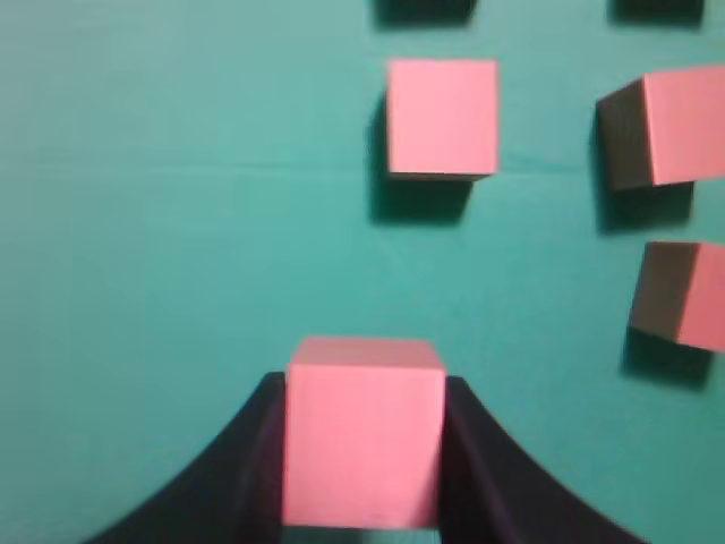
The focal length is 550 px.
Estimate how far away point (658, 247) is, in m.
0.168
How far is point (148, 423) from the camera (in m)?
0.181
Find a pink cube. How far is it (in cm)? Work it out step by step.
Position in the image: (364, 424)
Edge pixels: (286, 429), (441, 436)
Apparent size = √((441 − 286)² + (436 − 429)²) = 155 px
Real size ≈ 2.8 cm
Distance = focal length × real size / apparent size = 550 × 2.8 / 155 = 9.9 cm
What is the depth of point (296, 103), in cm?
17.3
